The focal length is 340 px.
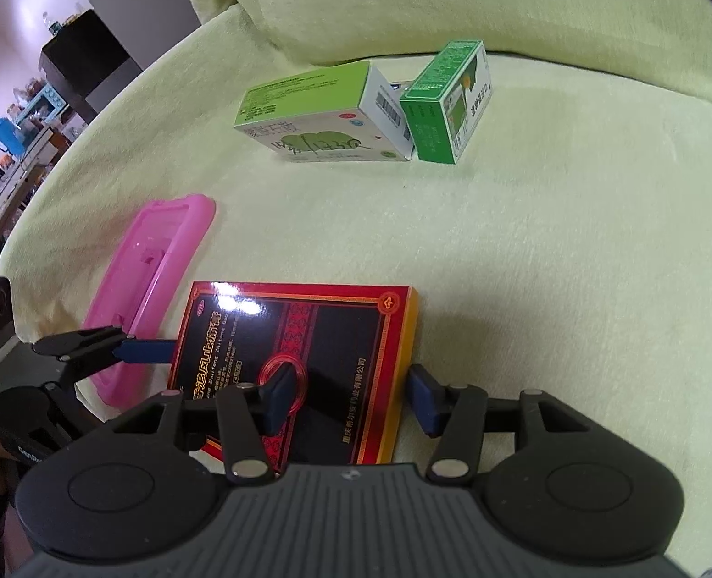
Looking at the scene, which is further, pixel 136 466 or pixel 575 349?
pixel 575 349

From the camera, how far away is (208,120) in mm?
434

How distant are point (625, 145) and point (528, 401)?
0.755ft

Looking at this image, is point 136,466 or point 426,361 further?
point 426,361

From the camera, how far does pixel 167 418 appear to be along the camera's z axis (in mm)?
68

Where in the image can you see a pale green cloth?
(541,269)

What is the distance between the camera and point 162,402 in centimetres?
7.6

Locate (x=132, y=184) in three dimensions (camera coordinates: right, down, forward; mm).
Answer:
(-297, -140, 369)

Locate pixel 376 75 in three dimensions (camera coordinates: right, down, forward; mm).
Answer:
(14, -137, 188)

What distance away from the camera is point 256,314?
0.17m

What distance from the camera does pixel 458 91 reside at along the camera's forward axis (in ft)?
0.66

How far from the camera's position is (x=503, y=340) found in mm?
157

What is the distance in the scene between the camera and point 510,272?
17.3cm

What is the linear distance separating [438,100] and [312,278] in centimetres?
14.2

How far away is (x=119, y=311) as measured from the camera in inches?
12.20

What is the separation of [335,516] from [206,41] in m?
0.59

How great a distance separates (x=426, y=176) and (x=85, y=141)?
419mm

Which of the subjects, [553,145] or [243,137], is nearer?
[553,145]

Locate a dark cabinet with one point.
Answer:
(87, 63)
